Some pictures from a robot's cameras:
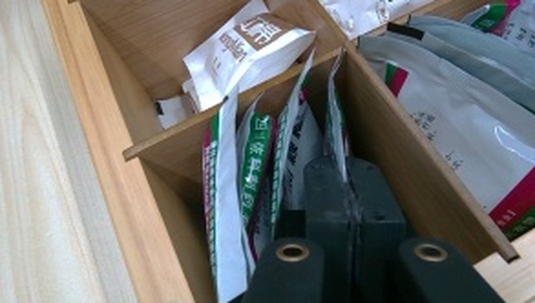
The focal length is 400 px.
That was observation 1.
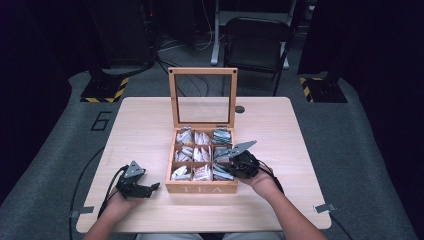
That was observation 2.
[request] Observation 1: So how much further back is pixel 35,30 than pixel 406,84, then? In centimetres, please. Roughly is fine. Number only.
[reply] 13
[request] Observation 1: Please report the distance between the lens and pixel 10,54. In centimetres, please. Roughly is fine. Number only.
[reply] 25
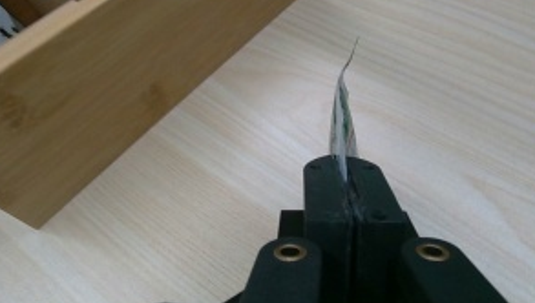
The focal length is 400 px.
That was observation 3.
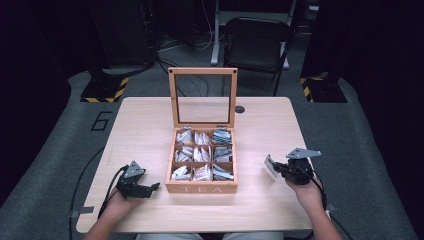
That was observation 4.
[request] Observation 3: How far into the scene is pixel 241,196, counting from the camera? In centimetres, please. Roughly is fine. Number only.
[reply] 19
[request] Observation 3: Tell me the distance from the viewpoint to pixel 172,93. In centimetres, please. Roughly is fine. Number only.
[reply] 22
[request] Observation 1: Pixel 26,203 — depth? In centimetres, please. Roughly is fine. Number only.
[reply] 20
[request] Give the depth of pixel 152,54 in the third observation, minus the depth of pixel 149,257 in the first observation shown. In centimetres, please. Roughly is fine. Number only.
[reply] 10
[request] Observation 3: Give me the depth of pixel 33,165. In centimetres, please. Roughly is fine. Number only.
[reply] 18
